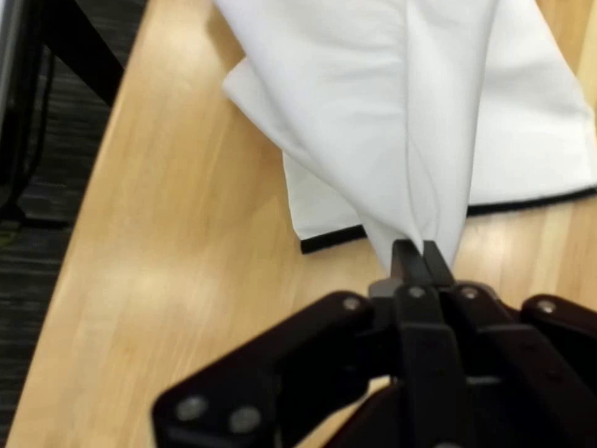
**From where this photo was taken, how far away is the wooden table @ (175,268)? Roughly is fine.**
Approximately 38 cm.

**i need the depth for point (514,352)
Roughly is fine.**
Approximately 9 cm.

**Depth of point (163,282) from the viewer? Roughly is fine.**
Approximately 38 cm.

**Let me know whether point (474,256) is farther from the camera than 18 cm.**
Yes.

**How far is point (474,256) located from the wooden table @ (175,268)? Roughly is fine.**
Approximately 26 cm.

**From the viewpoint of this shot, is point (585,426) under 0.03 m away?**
No.

